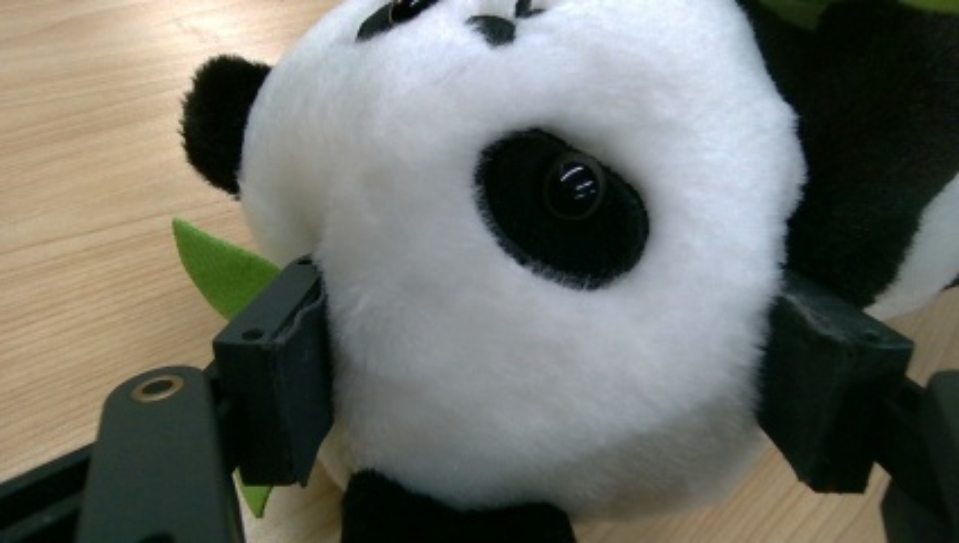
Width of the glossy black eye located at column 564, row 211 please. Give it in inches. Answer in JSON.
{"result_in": 0.7}
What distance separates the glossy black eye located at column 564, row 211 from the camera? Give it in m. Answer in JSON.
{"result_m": 0.070}
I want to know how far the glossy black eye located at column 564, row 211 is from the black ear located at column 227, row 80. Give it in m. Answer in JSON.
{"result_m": 0.071}
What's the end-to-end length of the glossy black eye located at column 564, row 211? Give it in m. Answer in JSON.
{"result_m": 0.026}
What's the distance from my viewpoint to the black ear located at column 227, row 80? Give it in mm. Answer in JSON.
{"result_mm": 94}
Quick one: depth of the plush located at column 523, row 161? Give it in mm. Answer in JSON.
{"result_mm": 70}
